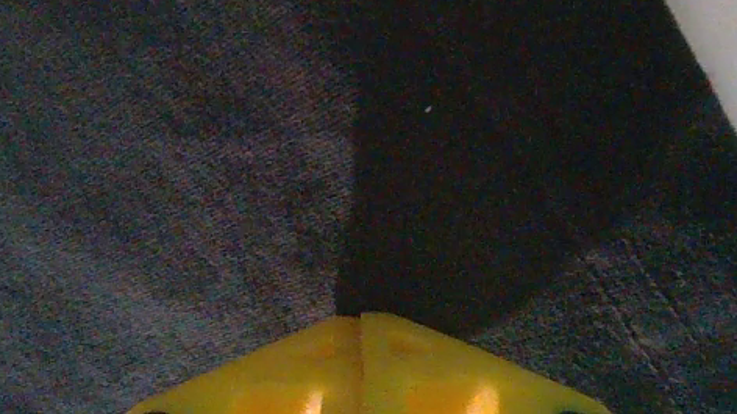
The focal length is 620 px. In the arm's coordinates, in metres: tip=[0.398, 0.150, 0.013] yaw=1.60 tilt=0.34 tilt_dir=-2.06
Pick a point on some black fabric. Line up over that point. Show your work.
Black fabric: at (163, 52)
Spot straight below the gripper: (362, 348)
Gap right in the picture ≈ -0.027 m
Gap up in the picture ≈ 0.045 m
Picture right, in the arm's axes = (cos(yaw), sin(yaw)) = (cos(1.60), sin(1.60)) = (-0.029, 1.000)
Picture up, in the arm's axes = (-sin(yaw), cos(yaw)) = (-1.000, -0.029)
Move = gap right × picture right + gap up × picture up = -0.027 × (-0.029, 1.000) + 0.045 × (-1.000, -0.029) = (-0.044, -0.028) m
Target = tip + move = (0.398, 0.150) + (-0.044, -0.028) = (0.354, 0.122) m
Distance to move = √((-0.044)² + (-0.028)²) = 0.052 m
Already lined up (within 0.02 m)? 0.052 ≥ 0.02, so no
